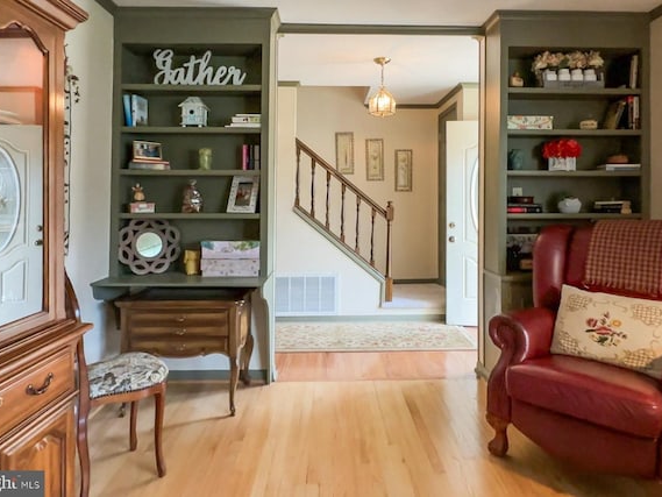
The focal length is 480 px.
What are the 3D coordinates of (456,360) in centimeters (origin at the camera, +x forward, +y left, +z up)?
(383, -101, -90)

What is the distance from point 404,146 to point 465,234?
2.08 meters

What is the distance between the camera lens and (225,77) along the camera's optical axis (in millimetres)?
3243

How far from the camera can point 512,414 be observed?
2.23 metres

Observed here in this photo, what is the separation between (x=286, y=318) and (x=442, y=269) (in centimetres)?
241

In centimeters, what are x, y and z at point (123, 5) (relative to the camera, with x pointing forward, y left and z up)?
(308, 133, 157)

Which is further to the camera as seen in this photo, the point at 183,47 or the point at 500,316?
the point at 183,47

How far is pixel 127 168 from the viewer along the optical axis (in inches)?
126

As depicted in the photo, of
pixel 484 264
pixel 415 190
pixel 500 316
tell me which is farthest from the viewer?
pixel 415 190

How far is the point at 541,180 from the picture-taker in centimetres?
350

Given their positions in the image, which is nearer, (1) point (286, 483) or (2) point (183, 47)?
(1) point (286, 483)

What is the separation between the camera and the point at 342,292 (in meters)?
5.16

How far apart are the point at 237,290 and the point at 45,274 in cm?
164

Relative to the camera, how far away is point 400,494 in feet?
6.53

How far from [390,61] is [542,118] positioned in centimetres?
169

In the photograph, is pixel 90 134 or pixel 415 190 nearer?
pixel 90 134

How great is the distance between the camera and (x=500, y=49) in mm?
3163

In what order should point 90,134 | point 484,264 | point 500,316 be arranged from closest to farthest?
point 500,316 → point 90,134 → point 484,264

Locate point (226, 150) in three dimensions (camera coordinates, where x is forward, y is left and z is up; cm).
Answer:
(339, 74, 70)

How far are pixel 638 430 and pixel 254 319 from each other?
7.50 feet

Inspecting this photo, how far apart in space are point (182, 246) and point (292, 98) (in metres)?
2.40

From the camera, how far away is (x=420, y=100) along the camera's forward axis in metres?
6.20

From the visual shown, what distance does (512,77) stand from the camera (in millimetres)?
3306
